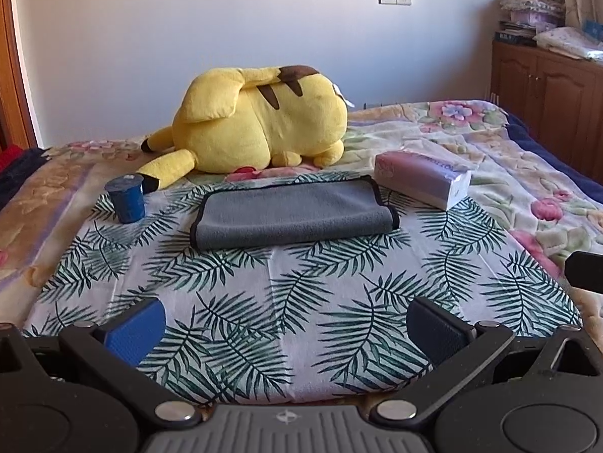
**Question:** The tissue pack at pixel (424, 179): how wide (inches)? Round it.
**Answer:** about 3 in

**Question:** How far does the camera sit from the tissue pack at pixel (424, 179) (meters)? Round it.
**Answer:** about 0.57 m

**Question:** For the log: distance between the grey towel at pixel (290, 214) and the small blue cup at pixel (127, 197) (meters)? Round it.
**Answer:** about 0.26 m

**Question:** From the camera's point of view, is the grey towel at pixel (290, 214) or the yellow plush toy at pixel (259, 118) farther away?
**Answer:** the yellow plush toy

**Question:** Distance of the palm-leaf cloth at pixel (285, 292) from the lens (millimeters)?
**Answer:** about 418 mm

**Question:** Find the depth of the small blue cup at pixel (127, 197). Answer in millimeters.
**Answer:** about 556 mm

